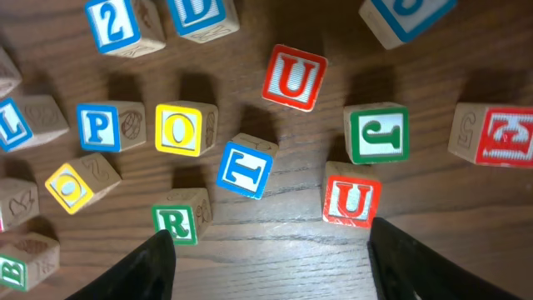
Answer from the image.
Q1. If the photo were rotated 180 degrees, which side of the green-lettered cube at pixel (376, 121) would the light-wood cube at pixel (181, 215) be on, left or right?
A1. Right.

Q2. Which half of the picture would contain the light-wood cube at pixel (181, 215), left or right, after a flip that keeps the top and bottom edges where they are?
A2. Right.

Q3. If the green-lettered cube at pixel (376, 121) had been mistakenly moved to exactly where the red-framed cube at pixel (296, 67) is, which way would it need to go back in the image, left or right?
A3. Right.

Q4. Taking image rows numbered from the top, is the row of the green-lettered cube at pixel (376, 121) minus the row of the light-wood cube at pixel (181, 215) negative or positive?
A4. Negative.

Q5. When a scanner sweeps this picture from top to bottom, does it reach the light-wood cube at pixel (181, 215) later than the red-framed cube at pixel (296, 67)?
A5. Yes.

